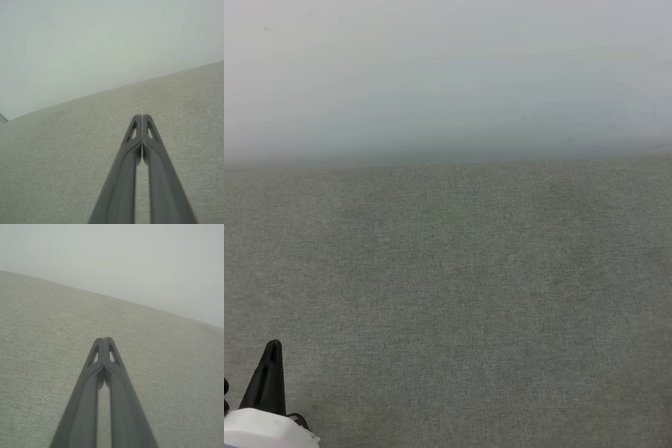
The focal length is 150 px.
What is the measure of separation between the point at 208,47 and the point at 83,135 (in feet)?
1.830

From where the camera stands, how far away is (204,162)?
19.4 cm

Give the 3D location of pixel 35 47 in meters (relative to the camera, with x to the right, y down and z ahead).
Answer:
(-0.331, -0.284, 0.723)

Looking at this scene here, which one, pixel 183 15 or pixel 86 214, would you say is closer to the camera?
pixel 86 214

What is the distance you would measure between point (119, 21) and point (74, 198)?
0.579 metres

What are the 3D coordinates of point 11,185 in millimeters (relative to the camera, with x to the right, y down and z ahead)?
(-201, 149, 340)

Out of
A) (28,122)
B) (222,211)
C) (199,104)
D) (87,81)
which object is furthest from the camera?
(87,81)

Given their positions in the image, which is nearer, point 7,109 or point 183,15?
point 183,15

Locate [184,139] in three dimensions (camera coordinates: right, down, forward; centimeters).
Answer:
(11.7, 4.5, 23.4)

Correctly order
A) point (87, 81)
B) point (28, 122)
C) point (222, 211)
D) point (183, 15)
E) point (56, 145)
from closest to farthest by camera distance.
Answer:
point (222, 211) → point (56, 145) → point (183, 15) → point (28, 122) → point (87, 81)

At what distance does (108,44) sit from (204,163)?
1.887 ft

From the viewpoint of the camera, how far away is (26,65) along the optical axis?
0.794 m

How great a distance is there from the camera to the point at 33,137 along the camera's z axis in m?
0.467

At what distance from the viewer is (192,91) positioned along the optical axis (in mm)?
319

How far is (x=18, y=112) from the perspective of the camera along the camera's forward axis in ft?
3.319

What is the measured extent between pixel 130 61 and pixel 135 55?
3.8cm

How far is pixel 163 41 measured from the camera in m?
0.564

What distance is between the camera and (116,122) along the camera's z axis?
348 millimetres

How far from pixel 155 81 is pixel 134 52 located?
0.228m

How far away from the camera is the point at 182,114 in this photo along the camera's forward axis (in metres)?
0.279

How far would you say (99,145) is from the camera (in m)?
0.311

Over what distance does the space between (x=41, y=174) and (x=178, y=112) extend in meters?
0.297

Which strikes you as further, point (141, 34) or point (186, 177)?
point (141, 34)
